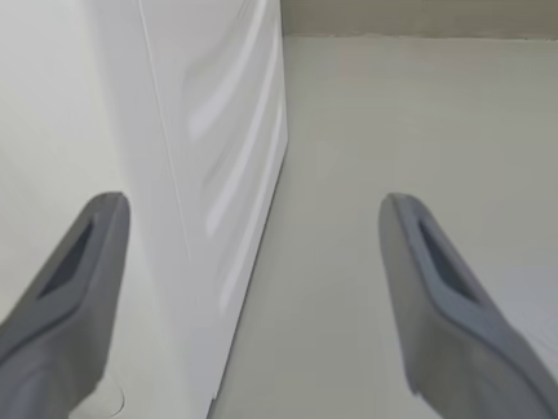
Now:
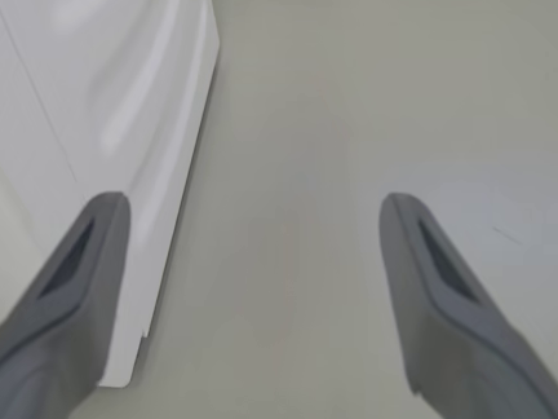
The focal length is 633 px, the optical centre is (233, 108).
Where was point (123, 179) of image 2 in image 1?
[215, 258]
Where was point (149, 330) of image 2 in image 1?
[217, 393]
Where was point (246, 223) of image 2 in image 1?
[305, 307]
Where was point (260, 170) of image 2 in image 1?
[319, 260]
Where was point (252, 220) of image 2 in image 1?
[311, 305]
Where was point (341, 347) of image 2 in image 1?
out of view
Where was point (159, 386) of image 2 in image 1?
out of view
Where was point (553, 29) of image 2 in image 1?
out of view
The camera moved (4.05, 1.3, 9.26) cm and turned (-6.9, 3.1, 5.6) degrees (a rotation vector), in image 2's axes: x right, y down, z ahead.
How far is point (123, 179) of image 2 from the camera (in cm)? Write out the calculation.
In image 1: (215, 258)
Lens distortion: small
Corrected for the turn = (215, 258) rotated by (6.9, -3.1, -5.6) degrees = (192, 182)
Parallax in x = 192 - 123 = 69 px
Pixels from centre = 192 - 233 = -41 px
Depth = (focal length * move right - pixels from centre * move ahead) / parallax = (633 * 4.05 - (-41) * 9.26) / 69 = (2563.65 - (-379.66)) / 69 = 2943.31 / 69 = 42.7 cm
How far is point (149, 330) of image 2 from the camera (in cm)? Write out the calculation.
In image 1: (217, 393)
Lens distortion: small
Corrected for the turn = (217, 393) rotated by (6.9, -3.1, -5.6) degrees = (207, 308)
Parallax in x = 207 - 149 = 58 px
Pixels from centre = 207 - 233 = -26 px
Depth = (focal length * move right - pixels from centre * move ahead) / parallax = (633 * 4.05 - (-26) * 9.26) / 58 = (2563.65 - (-240.76)) / 58 = 2804.41 / 58 = 48.4 cm
